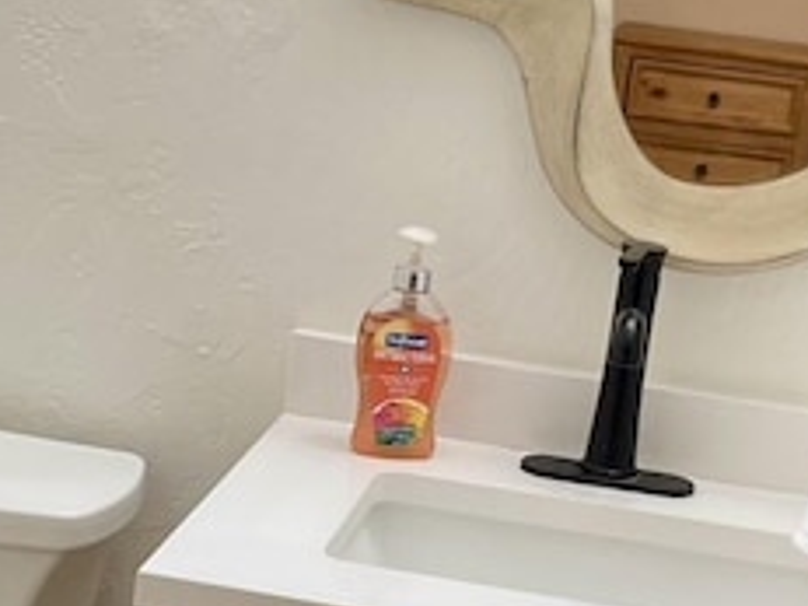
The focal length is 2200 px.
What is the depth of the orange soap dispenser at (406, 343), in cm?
190.0
